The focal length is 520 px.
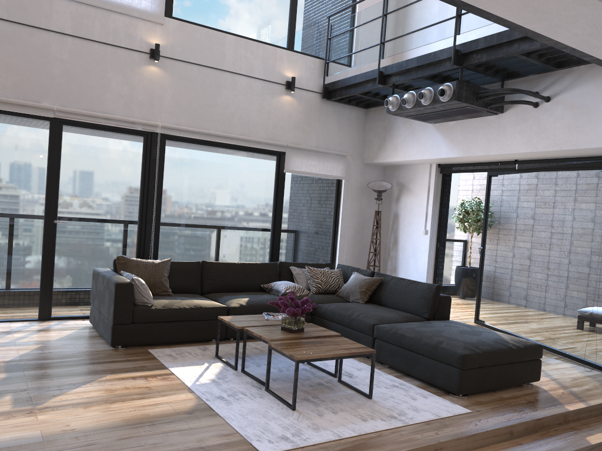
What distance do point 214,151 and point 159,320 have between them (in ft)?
7.68

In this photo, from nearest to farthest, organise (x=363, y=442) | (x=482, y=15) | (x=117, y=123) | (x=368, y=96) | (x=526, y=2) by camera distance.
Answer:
(x=526, y=2) → (x=363, y=442) → (x=482, y=15) → (x=117, y=123) → (x=368, y=96)

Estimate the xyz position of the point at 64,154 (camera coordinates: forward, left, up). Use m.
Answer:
(5.30, 2.40, 0.81)

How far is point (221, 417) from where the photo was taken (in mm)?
3169

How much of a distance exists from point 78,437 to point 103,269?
2.56 meters

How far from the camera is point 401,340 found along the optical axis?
435 cm

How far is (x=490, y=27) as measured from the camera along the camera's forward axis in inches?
237

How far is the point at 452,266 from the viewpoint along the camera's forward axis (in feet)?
32.8

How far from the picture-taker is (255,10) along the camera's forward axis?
20.7 ft

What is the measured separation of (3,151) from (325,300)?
3530mm

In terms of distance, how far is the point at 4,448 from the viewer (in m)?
2.58

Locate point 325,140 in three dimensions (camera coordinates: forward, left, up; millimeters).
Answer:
(6898, -331, 1238)

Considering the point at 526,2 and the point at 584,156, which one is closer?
the point at 526,2

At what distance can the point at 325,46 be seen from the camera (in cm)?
673

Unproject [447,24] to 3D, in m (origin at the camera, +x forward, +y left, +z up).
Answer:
(5.07, -1.42, 2.03)

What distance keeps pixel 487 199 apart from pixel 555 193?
1.22 metres

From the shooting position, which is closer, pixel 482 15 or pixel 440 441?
pixel 440 441

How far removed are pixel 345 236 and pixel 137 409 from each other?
4.42m

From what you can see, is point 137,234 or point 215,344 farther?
point 137,234

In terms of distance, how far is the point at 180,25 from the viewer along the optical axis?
576cm

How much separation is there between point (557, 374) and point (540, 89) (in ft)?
8.81

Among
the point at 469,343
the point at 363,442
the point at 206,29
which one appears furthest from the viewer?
the point at 206,29

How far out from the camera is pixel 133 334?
450 centimetres
